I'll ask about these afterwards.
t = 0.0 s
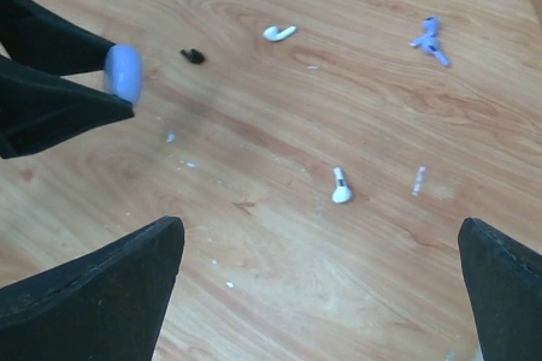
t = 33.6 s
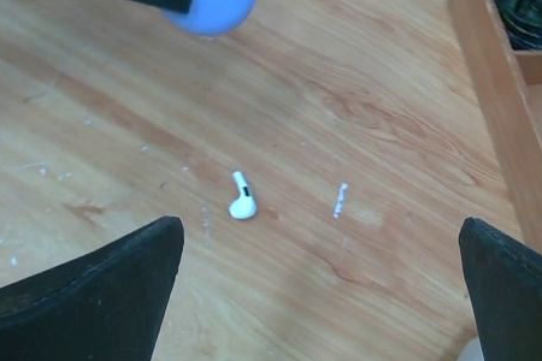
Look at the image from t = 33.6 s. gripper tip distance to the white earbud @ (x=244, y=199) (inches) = 6.0
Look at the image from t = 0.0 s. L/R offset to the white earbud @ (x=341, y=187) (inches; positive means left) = -0.3
